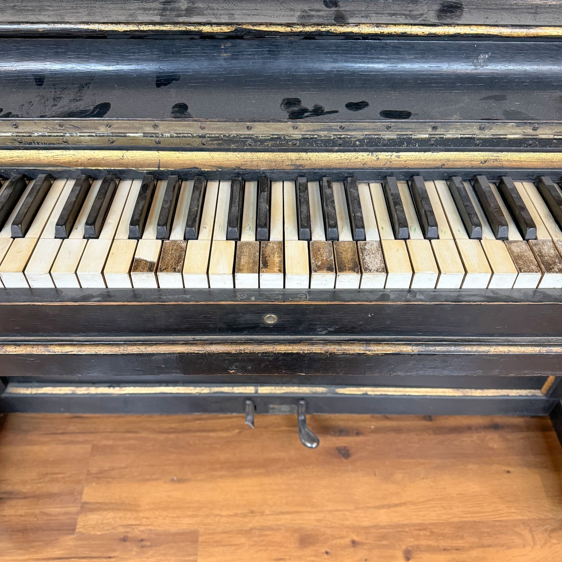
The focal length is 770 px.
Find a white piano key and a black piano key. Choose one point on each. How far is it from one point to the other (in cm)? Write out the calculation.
White piano key: pixel (47, 246), depth ≈ 77.2 cm
Black piano key: pixel (263, 208), depth ≈ 79.4 cm
Offset in the image plane ≈ 21.9 cm
Depth offset = 79.4 - 77.2 = 2.2 cm
Total distance = √(offset in the image plane² + depth offset²) = √(21.9² + 2.2²) = 22.0 cm
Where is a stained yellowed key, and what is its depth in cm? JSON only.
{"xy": [73, 245], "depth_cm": 77.4}
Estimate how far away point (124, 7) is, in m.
0.771
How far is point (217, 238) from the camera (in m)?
0.782
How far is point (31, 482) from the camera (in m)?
1.003
